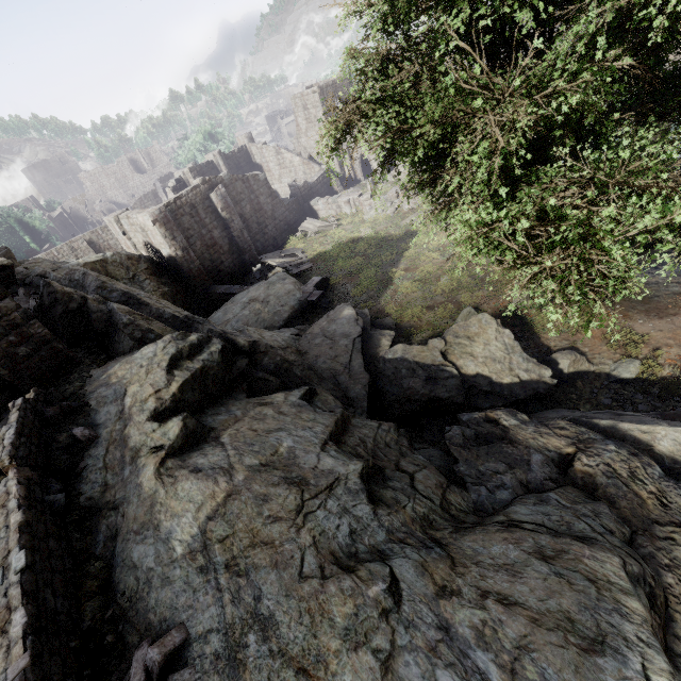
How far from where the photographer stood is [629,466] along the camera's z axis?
527 cm

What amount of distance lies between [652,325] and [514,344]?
5104 millimetres

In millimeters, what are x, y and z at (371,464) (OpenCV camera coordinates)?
(470, 1854, 5094)

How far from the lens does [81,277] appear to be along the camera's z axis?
46.8 feet

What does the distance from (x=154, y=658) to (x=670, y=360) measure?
43.8 ft

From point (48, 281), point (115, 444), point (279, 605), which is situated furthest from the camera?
point (48, 281)

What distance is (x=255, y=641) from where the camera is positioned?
11.0 ft

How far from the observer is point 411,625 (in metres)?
3.21

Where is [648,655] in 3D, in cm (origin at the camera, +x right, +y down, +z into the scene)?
(250, 256, 277)

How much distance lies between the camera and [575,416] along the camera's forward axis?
7.43 m

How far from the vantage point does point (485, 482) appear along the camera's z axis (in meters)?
5.33

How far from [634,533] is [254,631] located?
15.5ft

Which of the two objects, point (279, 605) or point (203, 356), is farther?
point (203, 356)

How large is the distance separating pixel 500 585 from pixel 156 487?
475cm

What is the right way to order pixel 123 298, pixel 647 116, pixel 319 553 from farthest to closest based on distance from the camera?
pixel 123 298 > pixel 647 116 > pixel 319 553

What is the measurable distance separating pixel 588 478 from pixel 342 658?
4.38 metres

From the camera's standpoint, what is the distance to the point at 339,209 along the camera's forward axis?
31672 mm

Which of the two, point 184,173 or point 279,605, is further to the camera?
point 184,173

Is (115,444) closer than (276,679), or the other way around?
(276,679)

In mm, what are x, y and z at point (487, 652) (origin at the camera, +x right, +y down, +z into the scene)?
(1277, 2707, 2951)

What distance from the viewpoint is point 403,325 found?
618 inches

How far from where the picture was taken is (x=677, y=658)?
319 cm

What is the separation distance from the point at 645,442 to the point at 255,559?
6.88 meters
